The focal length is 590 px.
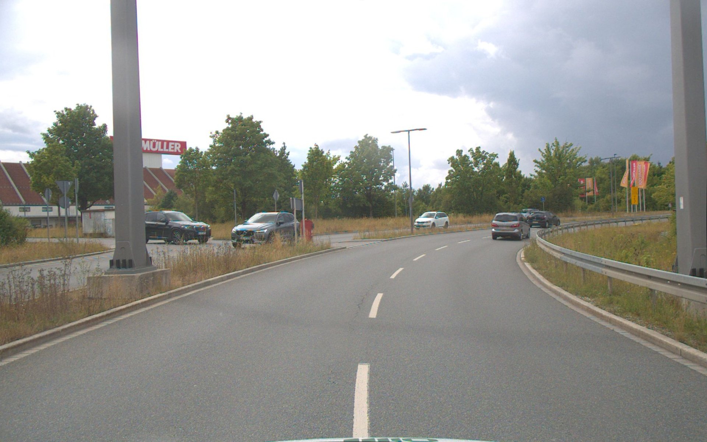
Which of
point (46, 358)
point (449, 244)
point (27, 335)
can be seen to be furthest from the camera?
point (449, 244)

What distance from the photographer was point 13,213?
28.1 meters

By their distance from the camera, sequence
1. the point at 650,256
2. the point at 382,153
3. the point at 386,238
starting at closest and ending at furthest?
1. the point at 650,256
2. the point at 386,238
3. the point at 382,153

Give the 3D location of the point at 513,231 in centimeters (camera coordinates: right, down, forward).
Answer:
(908, 77, 3492)

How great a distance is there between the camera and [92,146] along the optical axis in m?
58.5

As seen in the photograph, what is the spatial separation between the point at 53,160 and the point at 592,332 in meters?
52.3

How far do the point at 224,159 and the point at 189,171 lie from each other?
7112mm

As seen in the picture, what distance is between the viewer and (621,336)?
27.2ft

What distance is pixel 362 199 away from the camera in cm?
6841

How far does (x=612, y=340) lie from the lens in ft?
25.6

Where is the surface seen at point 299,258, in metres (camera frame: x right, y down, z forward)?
(-2.06, 1.35, 20.40)

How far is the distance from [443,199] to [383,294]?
67.7 m

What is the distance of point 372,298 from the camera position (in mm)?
11335

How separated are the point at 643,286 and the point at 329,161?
2067 inches

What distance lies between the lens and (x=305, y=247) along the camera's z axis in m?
22.6

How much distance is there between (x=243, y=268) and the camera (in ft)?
52.5

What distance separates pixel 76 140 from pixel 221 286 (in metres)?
50.6

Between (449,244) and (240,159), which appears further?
(240,159)

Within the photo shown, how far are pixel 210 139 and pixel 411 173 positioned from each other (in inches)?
1183

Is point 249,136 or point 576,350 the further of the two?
point 249,136

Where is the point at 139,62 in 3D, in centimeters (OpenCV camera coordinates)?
(-449, -302, 1213)

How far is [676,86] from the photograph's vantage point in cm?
1105

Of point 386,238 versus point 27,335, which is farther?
point 386,238
